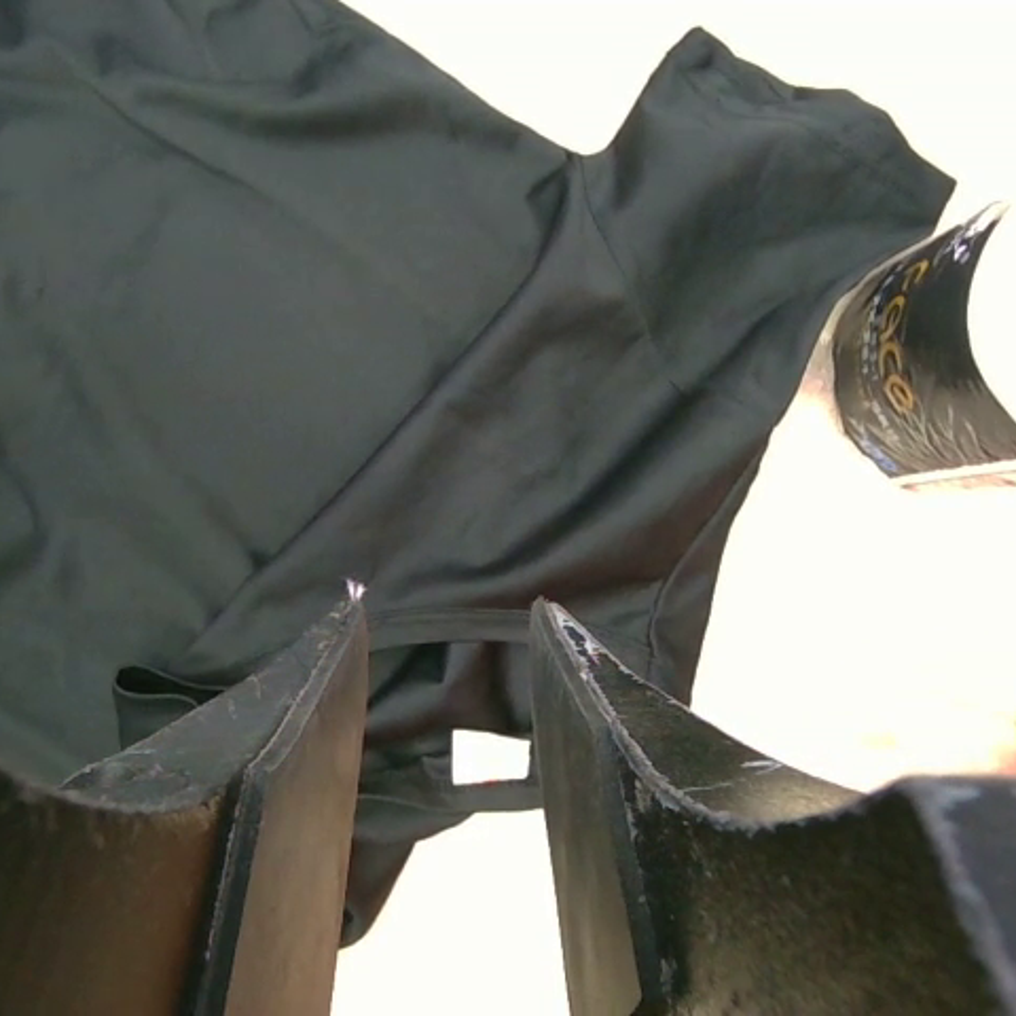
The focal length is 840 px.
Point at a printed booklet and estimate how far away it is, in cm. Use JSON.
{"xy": [915, 350], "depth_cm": 27.8}
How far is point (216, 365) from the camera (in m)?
0.341
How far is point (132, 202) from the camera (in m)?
0.339
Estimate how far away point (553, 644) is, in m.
0.121
